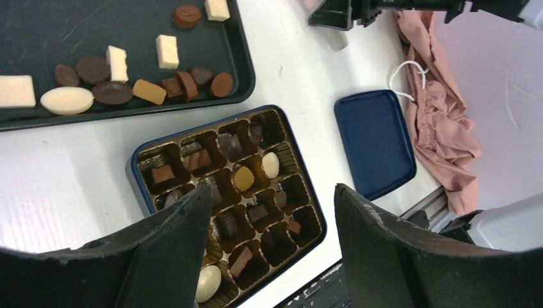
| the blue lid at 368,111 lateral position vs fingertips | 0.179 m to the right |
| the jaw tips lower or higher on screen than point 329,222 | higher |
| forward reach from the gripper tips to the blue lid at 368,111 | 0.314 m |
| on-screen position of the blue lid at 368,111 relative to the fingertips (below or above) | above |
